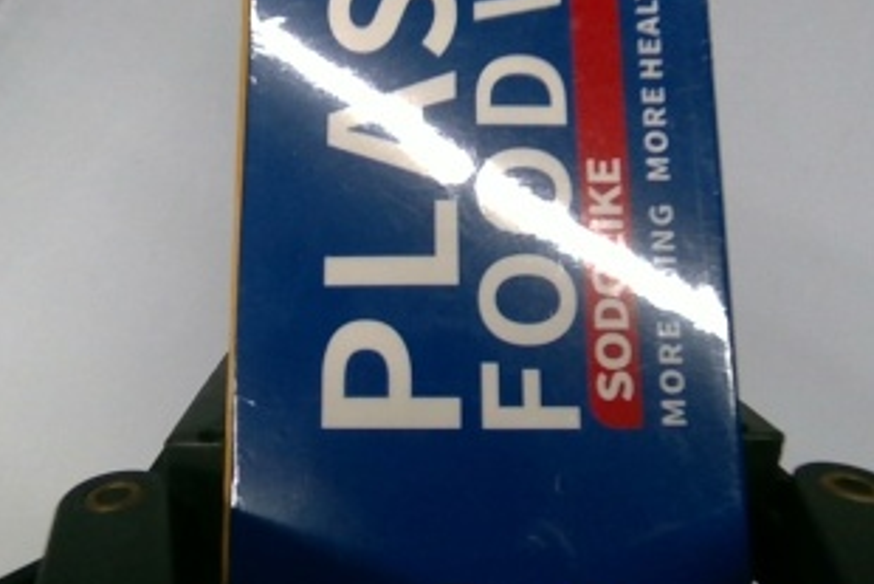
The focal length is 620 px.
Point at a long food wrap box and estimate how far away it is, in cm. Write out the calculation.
Position in the image: (489, 523)
Edge pixels: (235, 332), (728, 332)
Size in the image = 728 - 235 = 493 px
Physical size ≈ 6.0 cm
Depth = focal length × physical size / size in the image = 620 × 6.0 / 493 = 7.5 cm
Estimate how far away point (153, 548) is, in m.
0.061
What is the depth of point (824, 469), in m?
0.074
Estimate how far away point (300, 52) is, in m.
0.082
